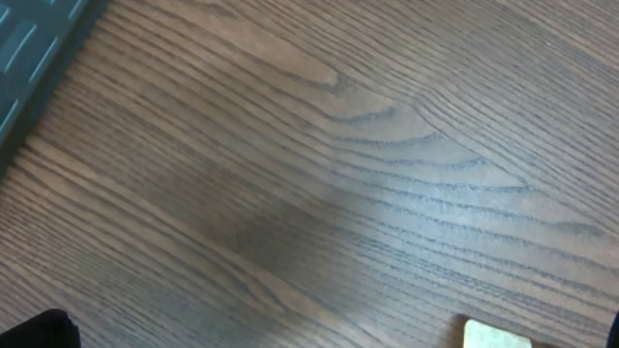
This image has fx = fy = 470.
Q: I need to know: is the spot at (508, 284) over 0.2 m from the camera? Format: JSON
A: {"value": true}
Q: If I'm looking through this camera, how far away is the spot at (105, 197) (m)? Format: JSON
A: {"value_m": 0.279}
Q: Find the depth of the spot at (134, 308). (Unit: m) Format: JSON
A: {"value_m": 0.277}
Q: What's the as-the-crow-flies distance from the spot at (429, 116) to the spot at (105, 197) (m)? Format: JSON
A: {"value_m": 0.198}
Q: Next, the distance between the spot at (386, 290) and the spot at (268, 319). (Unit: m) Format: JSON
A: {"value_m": 0.071}
